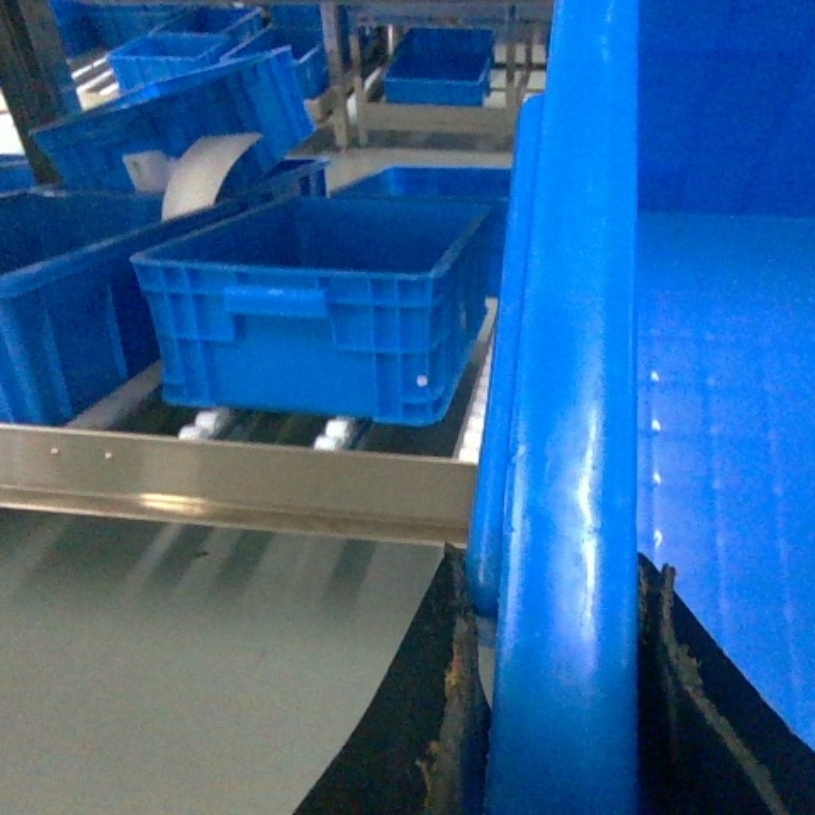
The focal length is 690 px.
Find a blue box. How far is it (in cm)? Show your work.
Pixel: (252, 94)
Opposite edges: (62, 175), (303, 105)
Span in pixels = sqrt((303 - 62)**2 + (175 - 105)**2) = 251 px
Real span ~ 45.9 cm
Depth = focal length * real span / span in pixels = 690 * 45.9 / 251 = 126.2 cm
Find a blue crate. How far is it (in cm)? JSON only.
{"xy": [281, 314], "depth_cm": 65.0}
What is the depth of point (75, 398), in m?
0.684
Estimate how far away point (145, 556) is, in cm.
101.2
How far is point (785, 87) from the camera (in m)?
0.230
